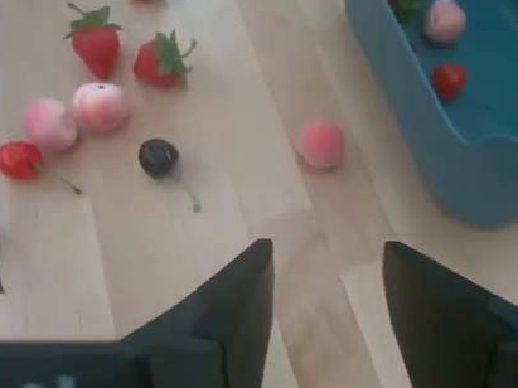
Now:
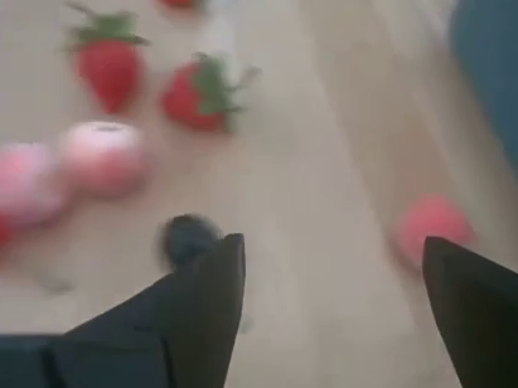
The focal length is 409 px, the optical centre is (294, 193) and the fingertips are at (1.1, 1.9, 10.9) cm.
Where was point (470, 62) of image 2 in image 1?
[355, 30]
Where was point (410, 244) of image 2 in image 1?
[305, 149]
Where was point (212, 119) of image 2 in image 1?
[170, 77]
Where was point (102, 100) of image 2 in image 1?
[93, 69]
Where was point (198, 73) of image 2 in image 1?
[157, 46]
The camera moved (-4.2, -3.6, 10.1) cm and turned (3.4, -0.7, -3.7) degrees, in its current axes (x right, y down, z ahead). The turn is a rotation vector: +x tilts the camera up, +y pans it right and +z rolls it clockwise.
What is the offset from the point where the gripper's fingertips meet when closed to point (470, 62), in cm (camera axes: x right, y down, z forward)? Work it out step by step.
In image 1: (355, 30)
Lens distortion: small
Corrected for the turn = (355, 30) rotated by (-3.4, 0.7, 3.7) degrees = (368, 62)
Shift in x = 368 − 470 = -102 px
Pixels from centre = 368 − 294 = 74 px
Depth = (focal length × move right − pixels from centre × move ahead) ÷ shift = (409 × (-4.2) − 74 × 10.1) ÷ (-102) = (-1717.8 − 747.4) ÷ (-102) = -2465.2 ÷ (-102) = 24.2 cm
Right of the camera ≈ 10.5 cm
Down from the camera ≈ -7.9 cm
From the fingertips = (right, down, depth) − fingertips = (10.5, -7.9, 24.2) − (1.1, 1.9, 10.9) = (9.4, -9.8, 13.3) cm
Between the fingers? no
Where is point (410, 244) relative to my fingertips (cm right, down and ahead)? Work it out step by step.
In image 1: (305, 149)
Lens distortion: small
Corrected for the turn = (305, 149) rotated by (-3.4, 0.7, 3.7) degrees = (312, 174)
Shift in x = 312 − 410 = -98 px
Pixels from centre = 312 − 294 = 18 px
Depth = (focal length × move right − pixels from centre × move ahead) ÷ shift = (409 × (-4.2) − 18 × 10.1) ÷ (-98) = (-1717.8 − 181.8) ÷ (-98) = -1899.6 ÷ (-98) = 19.4 cm
Right of the camera = (x − centre x) × depth ÷ focal length = (410 − 294) × 19.4 ÷ 409 = 5.5 cm
Down from the camera = (y − centre y) × depth ÷ focal length = (244 − 193) × 19.4 ÷ 409 = 2.4 cm
From the fingertips = (right, down, depth) − fingertips = (5.5, 2.4, 19.4) − (1.1, 1.9, 10.9) = (4.4, 0.5, 8.5) cm
Between the fingers? no
